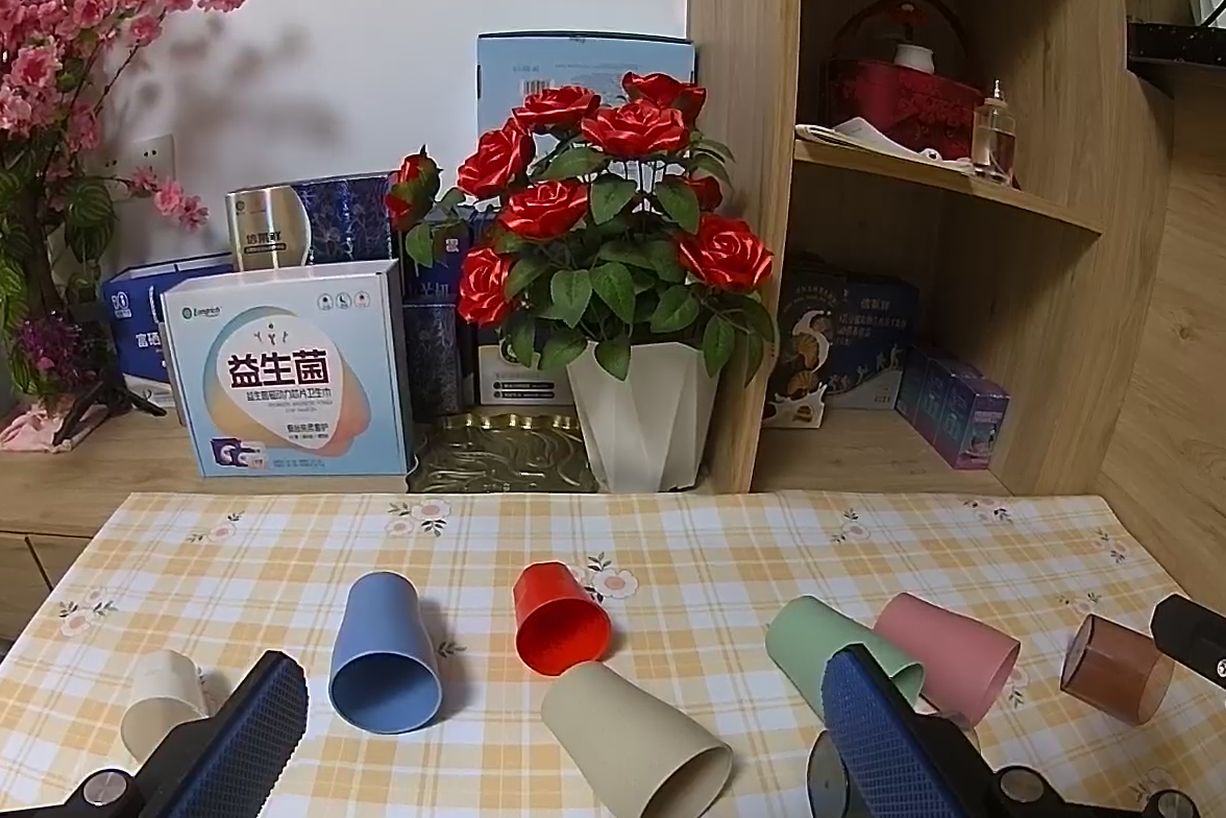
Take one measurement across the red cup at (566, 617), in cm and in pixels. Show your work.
Real size ~ 6.5 cm
Edges: (516, 620), (607, 616)
Apparent size = sqrt((607 - 516)**2 + (620 - 616)**2) = 91 px
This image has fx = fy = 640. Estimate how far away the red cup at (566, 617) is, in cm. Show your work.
Depth = focal length * real size / apparent size = 640 * 6.5 / 91 = 45.7 cm
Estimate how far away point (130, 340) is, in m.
0.816
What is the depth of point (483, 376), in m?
0.856
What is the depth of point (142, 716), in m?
0.314
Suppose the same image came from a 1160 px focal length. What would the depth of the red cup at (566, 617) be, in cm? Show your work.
Depth = focal length * real size / apparent size = 1160 * 6.5 / 91 = 82.9 cm
